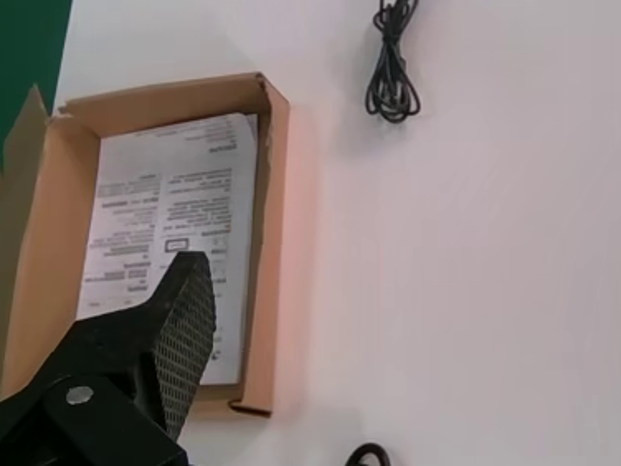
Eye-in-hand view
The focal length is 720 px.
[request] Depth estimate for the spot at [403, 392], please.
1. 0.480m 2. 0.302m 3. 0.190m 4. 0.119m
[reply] 1
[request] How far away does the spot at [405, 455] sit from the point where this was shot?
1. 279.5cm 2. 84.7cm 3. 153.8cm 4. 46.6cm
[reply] 4
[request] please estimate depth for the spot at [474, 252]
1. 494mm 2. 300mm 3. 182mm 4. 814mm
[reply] 1
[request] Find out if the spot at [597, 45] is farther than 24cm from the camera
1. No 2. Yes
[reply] 2
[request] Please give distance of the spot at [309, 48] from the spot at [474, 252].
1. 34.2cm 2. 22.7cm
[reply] 2
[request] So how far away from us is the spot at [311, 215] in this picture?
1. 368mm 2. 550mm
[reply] 2
